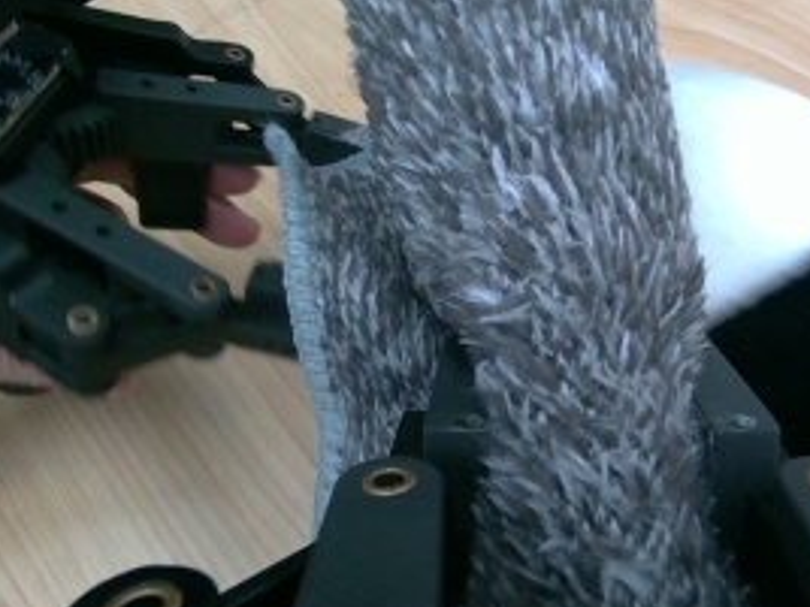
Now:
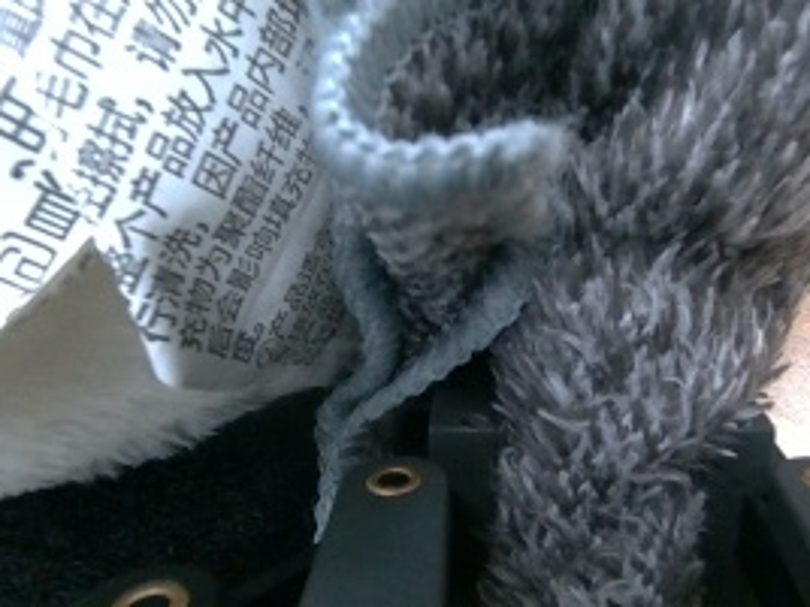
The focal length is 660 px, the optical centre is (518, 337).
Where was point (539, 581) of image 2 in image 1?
moved
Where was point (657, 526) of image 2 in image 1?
moved
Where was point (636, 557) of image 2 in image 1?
moved
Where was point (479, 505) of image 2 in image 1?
moved
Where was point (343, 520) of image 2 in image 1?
on the gripper
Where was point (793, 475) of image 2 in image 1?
on the gripper
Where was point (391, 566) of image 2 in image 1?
on the gripper
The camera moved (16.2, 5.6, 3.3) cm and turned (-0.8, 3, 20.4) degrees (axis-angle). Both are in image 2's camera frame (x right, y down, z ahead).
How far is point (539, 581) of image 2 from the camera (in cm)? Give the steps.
Match in image 1: it moved, so can't triangulate
Depth ≈ 7.4 cm
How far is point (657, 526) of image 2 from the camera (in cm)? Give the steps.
Match in image 1: it moved, so can't triangulate
Depth ≈ 7.3 cm
